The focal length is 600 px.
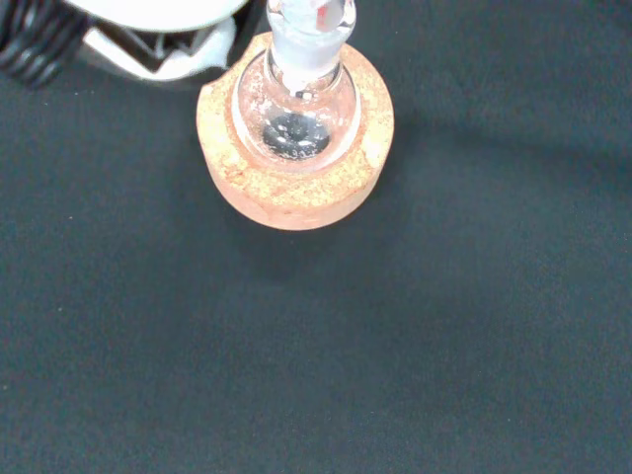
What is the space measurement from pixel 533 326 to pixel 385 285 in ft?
0.207

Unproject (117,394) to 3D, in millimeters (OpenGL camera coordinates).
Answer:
(-77, -60, -232)

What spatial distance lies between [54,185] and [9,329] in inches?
2.39

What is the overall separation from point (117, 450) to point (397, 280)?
12.7 cm

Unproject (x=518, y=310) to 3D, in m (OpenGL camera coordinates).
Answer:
(0.083, -0.030, -0.252)

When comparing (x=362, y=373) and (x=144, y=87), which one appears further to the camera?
(x=144, y=87)

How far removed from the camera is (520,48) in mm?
287

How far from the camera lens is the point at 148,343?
23.8cm

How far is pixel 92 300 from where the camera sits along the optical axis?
0.791 feet

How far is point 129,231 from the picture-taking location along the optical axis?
0.250 meters

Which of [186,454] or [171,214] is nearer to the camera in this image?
[186,454]

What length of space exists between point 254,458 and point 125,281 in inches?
3.38

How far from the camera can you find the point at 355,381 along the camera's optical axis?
0.239m

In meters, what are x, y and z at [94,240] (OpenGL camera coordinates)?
(-0.092, -0.001, -0.248)

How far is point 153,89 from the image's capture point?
268 mm

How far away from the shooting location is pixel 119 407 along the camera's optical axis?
0.757 ft

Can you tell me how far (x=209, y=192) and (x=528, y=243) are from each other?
0.138 meters

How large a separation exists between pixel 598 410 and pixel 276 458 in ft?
0.425

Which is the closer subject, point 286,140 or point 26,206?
point 286,140

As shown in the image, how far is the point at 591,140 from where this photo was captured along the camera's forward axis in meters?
0.276

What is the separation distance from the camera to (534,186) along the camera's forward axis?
0.268 meters
